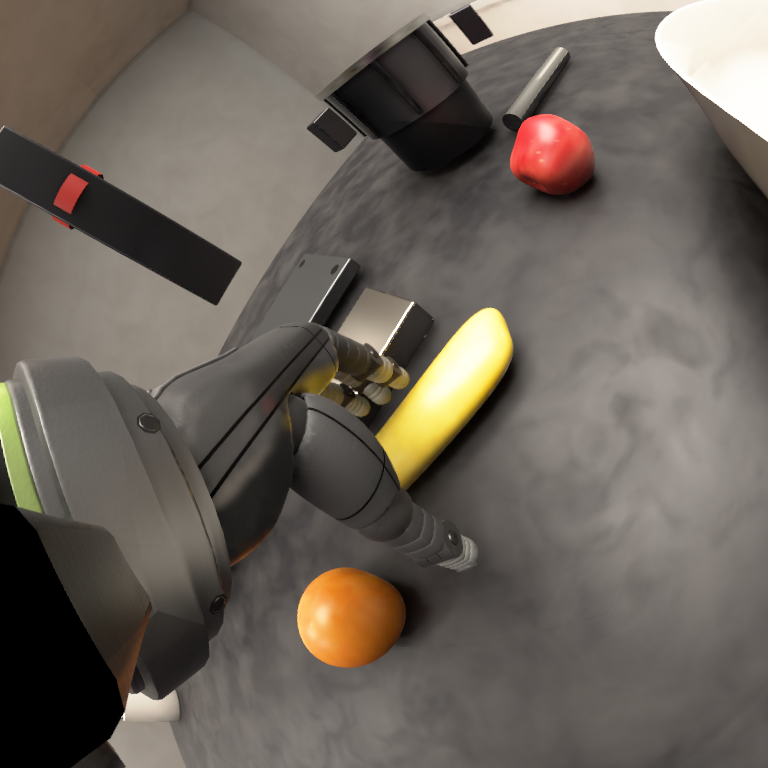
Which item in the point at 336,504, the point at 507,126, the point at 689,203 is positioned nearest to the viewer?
the point at 336,504

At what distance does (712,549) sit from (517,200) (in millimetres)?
236

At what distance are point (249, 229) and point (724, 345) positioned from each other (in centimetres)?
334.4

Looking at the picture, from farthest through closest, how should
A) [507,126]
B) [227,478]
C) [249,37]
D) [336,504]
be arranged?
1. [249,37]
2. [507,126]
3. [336,504]
4. [227,478]

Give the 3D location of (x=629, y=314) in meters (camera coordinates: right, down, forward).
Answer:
(0.116, -0.033, 0.127)

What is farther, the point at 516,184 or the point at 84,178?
the point at 516,184

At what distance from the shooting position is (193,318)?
2779 millimetres

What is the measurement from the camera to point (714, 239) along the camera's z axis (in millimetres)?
99

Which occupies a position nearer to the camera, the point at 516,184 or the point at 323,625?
the point at 323,625

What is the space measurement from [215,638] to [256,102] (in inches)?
144.48

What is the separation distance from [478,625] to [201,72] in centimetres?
380.1

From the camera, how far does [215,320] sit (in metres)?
2.91

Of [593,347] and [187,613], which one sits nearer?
[187,613]

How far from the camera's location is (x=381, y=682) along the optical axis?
0.438 feet

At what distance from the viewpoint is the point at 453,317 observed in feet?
0.67

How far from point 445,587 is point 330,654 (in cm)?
6.3

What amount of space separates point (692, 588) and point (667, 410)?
7.3 cm

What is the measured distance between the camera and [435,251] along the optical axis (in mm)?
242

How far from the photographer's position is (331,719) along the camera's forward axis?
0.449 feet

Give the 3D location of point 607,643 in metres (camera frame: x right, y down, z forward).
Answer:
(0.087, 0.101, 0.082)

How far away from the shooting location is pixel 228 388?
63mm

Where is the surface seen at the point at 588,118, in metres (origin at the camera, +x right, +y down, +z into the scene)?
(0.170, -0.221, 0.179)

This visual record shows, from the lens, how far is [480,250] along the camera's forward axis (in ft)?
0.69
